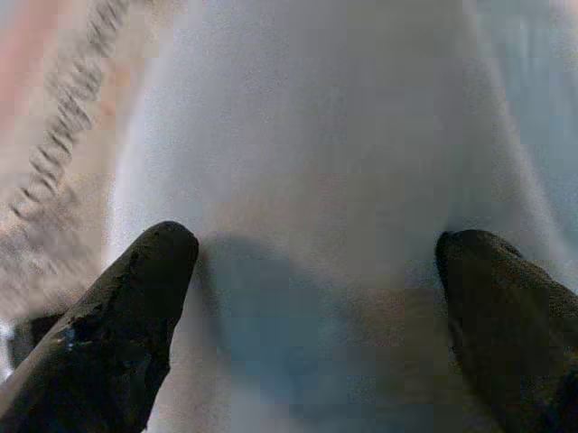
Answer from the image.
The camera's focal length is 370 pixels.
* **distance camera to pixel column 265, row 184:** 10.5 cm
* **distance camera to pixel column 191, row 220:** 11.0 cm
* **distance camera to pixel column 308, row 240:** 9.9 cm
